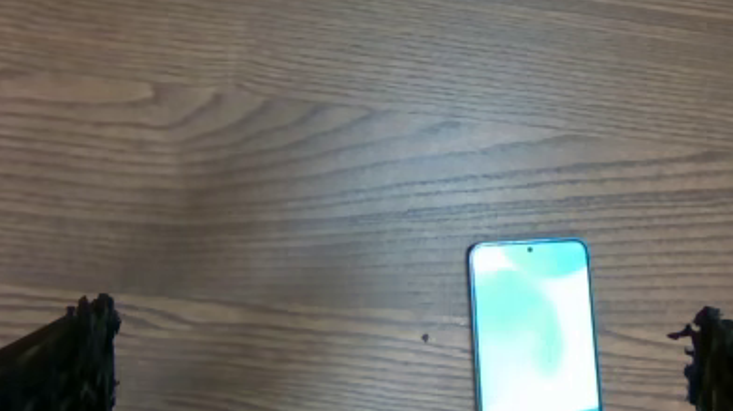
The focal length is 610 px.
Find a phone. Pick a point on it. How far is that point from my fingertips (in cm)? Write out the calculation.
Where the fingertips would meet: at (402, 345), depth ~ 9.5 cm
Phone: at (530, 275), depth ~ 36.9 cm
Forward = object depth - fingertip depth = 36.9 - 9.5 = 27.4 cm
Right of the fingertips ~ 7.4 cm
Down from the fingertips ~ 5.4 cm
Distance = sqrt(forward**2 + right**2 + down**2) = sqrt(27.4**2 + 7.4**2 + 5.4**2) = 28.9 cm
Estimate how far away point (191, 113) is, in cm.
36.3
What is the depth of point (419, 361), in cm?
36.0
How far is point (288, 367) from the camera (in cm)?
34.9
